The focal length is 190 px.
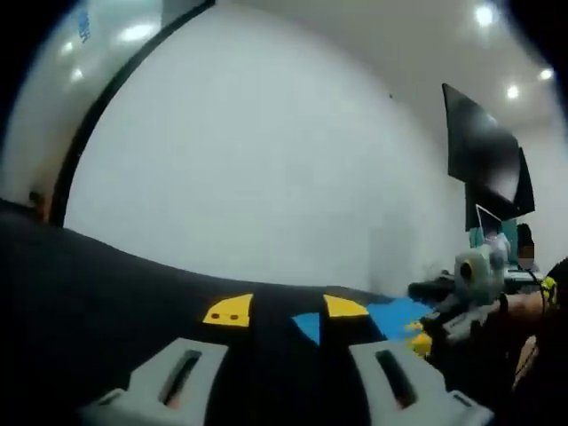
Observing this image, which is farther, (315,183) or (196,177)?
(315,183)

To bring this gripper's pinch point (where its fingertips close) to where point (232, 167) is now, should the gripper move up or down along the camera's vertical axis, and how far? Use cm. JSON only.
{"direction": "up", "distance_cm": 21.0}

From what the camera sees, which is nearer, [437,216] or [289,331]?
[289,331]

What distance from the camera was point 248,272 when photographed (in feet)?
2.033

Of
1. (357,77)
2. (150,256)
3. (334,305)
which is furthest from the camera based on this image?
(357,77)

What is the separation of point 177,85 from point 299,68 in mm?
642

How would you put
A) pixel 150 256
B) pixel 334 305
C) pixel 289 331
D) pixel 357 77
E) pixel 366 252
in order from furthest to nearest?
pixel 357 77 → pixel 366 252 → pixel 150 256 → pixel 289 331 → pixel 334 305

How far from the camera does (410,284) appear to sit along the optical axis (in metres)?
1.102

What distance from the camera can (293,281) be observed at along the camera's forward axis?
694 mm

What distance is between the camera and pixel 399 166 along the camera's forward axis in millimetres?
1111

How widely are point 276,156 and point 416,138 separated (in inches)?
58.86

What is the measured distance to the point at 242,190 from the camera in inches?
24.89

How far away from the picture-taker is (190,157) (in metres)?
0.553

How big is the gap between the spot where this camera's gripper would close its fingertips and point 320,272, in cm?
67.5

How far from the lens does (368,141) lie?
97.4 centimetres

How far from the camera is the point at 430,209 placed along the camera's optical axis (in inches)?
53.18

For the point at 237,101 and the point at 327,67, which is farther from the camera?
the point at 327,67

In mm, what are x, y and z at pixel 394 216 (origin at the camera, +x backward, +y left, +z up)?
(-1026, -658, -18)

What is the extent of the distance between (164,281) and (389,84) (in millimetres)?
2055

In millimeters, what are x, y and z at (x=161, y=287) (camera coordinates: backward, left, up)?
(-285, 248, -145)

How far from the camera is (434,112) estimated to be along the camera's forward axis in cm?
128.3

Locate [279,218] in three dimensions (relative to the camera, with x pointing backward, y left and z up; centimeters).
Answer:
(-68.7, 3.2, -2.0)

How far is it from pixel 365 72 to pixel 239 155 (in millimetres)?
1334

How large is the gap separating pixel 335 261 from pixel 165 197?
2.353 feet

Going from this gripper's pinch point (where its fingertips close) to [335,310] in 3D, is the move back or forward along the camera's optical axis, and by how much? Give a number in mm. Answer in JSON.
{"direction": "back", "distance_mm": 38}

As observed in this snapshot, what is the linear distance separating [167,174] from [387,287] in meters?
1.241

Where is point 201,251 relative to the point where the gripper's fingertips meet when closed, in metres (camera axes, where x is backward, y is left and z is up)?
(-0.427, 0.277, -0.073)
